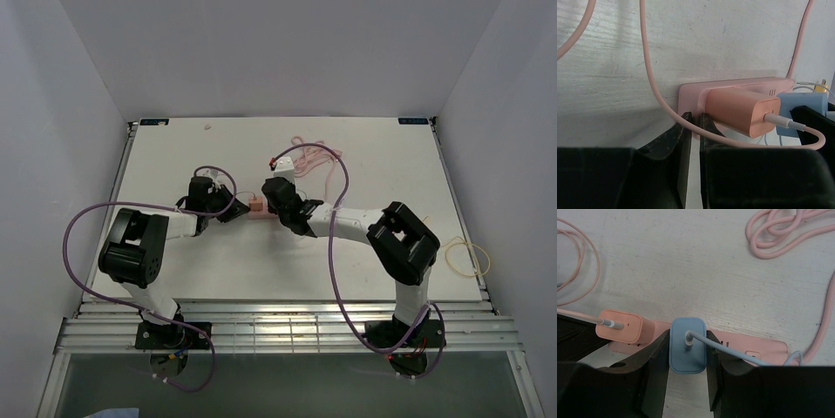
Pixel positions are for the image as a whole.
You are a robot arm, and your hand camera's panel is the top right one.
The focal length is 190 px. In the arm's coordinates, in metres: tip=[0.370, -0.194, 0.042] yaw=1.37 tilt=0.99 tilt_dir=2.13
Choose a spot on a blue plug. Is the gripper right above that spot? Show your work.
Blue plug: pixel (804, 100)
Where the gripper would land: (696, 117)
Offset right in the picture ~ 0.082 m
Offset up in the picture ~ 0.007 m
Picture right, in the arm's axes = (cos(yaw), sin(yaw)) = (cos(1.37), sin(1.37)) = (0.199, 0.980)
Picture up, in the arm's axes = (-sin(yaw), cos(yaw)) = (-0.980, 0.199)
Move = offset right * picture right + offset up * picture up = 0.082 * (0.199, 0.980) + 0.007 * (-0.980, 0.199) = (0.009, 0.082) m
New position = tip + move = (0.370, -0.194) + (0.009, 0.082) = (0.379, -0.112) m
Length of the move = sqrt(0.009**2 + 0.082**2) = 0.082 m
Lined up (within 0.02 m)? 0.082 >= 0.02, so no
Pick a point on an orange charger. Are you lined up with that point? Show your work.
Orange charger: pixel (742, 111)
Where the gripper would land: (696, 117)
Offset right in the picture ~ 0.006 m
Offset up in the picture ~ 0.012 m
Picture right, in the arm's axes = (cos(yaw), sin(yaw)) = (cos(1.37), sin(1.37)) = (0.199, 0.980)
Picture up, in the arm's axes = (-sin(yaw), cos(yaw)) = (-0.980, 0.199)
Move = offset right * picture right + offset up * picture up = 0.006 * (0.199, 0.980) + 0.012 * (-0.980, 0.199) = (-0.011, 0.008) m
New position = tip + move = (0.370, -0.194) + (-0.011, 0.008) = (0.359, -0.186) m
Length of the move = sqrt((-0.011)**2 + 0.008**2) = 0.014 m
Lined up (within 0.02 m)? 0.014 < 0.02, so yes
